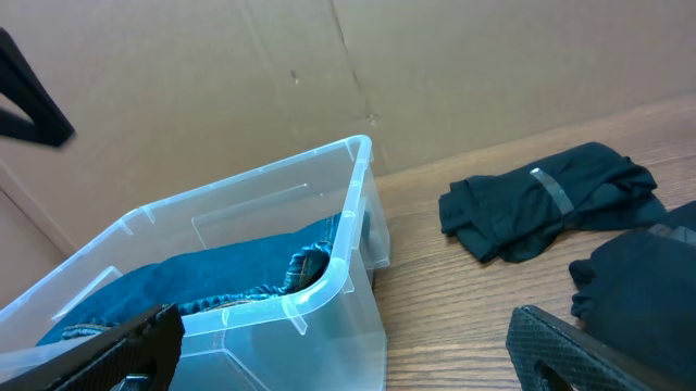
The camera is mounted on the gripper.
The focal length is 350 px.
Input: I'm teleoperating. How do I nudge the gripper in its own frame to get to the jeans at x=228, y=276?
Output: left by 5.4 inches, down by 7.3 inches, forward by 10.2 inches
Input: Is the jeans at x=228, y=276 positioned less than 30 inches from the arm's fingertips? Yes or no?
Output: yes
